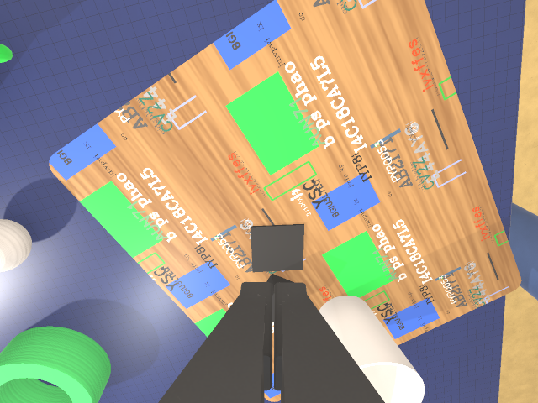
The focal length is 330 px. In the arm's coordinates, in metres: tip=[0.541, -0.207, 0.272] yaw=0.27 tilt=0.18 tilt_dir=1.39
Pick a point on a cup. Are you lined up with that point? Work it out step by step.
Cup: pixel (373, 349)
Spot straight below the gripper: (258, 157)
Offset right in the picture ≈ 0.096 m
Offset up in the picture ≈ -0.148 m
Picture right, in the arm's axes = (cos(yaw), sin(yaw)) = (cos(0.27), sin(0.27)) = (0.964, 0.267)
Picture up, in the arm's axes = (-sin(yaw), cos(yaw)) = (-0.267, 0.964)
Move = offset right × picture right + offset up × picture up = 0.096 × (0.964, 0.267) + (-0.148) × (-0.267, 0.964) = (0.132, -0.117) m
Target = tip + move = (0.541, -0.207) + (0.132, -0.117) = (0.673, -0.324) m
Length of the move = √(0.132² + (-0.117)²) = 0.176 m
Lined up (within 0.02 m)? 0.176 ≥ 0.02, so no
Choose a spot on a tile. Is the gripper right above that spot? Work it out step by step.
Tile: pixel (277, 248)
Spot straight below the gripper: (258, 157)
Offset right in the picture ≈ 0.019 m
Offset up in the picture ≈ -0.095 m
Picture right, in the arm's axes = (cos(yaw), sin(yaw)) = (cos(0.27), sin(0.27)) = (0.964, 0.267)
Picture up, in the arm's axes = (-sin(yaw), cos(yaw)) = (-0.267, 0.964)
Move = offset right × picture right + offset up × picture up = 0.019 × (0.964, 0.267) + (-0.095) × (-0.267, 0.964) = (0.044, -0.087) m
Target = tip + move = (0.541, -0.207) + (0.044, -0.087) = (0.585, -0.294) m
Length of the move = √(0.044² + (-0.087)²) = 0.097 m
Lined up (within 0.02 m)? 0.097 ≥ 0.02, so no
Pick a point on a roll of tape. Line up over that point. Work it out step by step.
Roll of tape: pixel (54, 364)
Spot straight below the gripper: (258, 157)
Offset right in the picture ≈ -0.205 m
Offset up in the picture ≈ -0.196 m
Picture right, in the arm's axes = (cos(yaw), sin(yaw)) = (cos(0.27), sin(0.27)) = (0.964, 0.267)
Picture up, in the arm's axes = (-sin(yaw), cos(yaw)) = (-0.267, 0.964)
Move = offset right × picture right + offset up × picture up = -0.205 × (0.964, 0.267) + (-0.196) × (-0.267, 0.964) = (-0.145, -0.244) m
Target = tip + move = (0.541, -0.207) + (-0.145, -0.244) = (0.396, -0.451) m
Length of the move = √((-0.145)² + (-0.244)²) = 0.284 m
Lined up before moving (within 0.02 m)? 0.284 ≥ 0.02, so no
